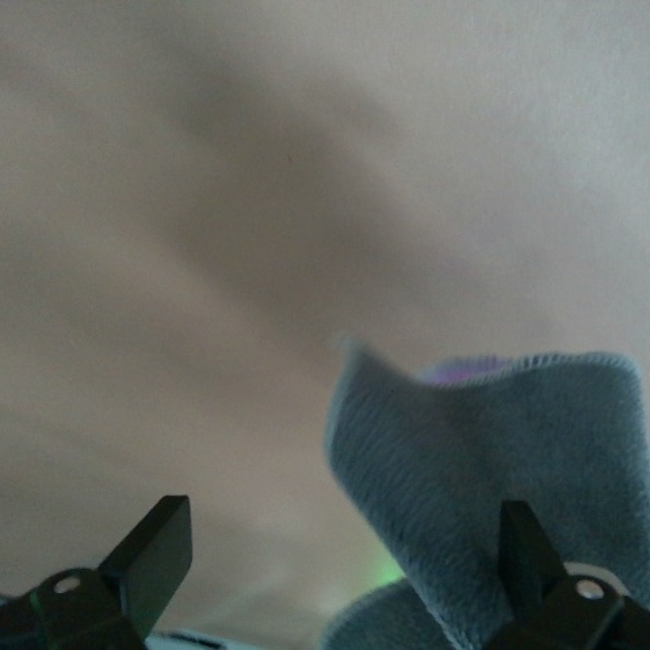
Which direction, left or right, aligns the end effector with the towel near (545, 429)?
right
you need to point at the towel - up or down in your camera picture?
up
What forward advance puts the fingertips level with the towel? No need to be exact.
roughly 12 mm
